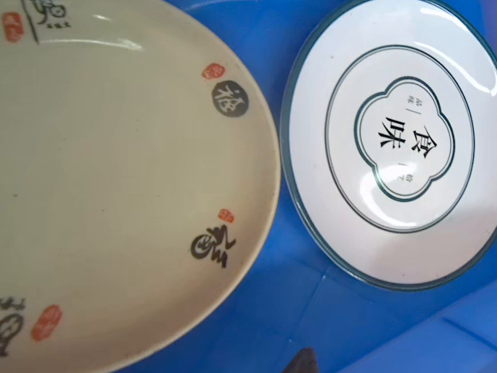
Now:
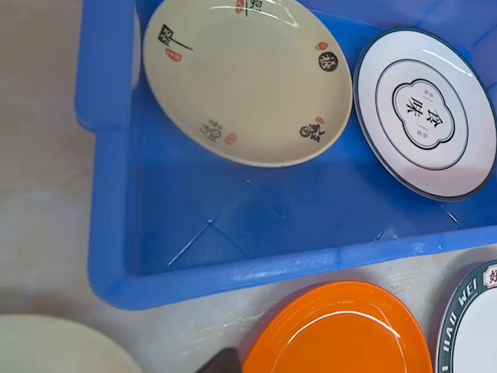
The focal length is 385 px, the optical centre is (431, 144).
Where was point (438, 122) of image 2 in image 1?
[429, 147]
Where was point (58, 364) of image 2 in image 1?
out of view
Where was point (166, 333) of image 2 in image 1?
out of view
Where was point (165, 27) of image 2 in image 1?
out of view
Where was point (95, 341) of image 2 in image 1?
out of view
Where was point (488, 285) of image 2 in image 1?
hidden
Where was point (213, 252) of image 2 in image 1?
out of view
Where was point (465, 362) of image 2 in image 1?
out of view
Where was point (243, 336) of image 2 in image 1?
out of view
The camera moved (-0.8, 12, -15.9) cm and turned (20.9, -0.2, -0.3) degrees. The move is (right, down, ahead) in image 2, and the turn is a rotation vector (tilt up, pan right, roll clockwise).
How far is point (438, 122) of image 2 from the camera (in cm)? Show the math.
In image 1: (429, 147)
Lens distortion: small
With the camera's turn undone = (429, 147) rotated by (-20.9, 0.2, 0.3) degrees = (430, 294)
Disparity in y = 294 − 122 = 172 px
Pixels from centre = 294 − 144 = 150 px
Depth = (focal length × move down − pixels from centre × move ahead) / disparity = (385 × 12 − 150 × (-15.9)) / 172 = (4620 − (-2385)) / 172 = 7005 / 172 = 40.7 cm
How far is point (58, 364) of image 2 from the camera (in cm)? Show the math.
In image 1: out of view, so can't triangulate
Estimated depth ≈ 20.2 cm
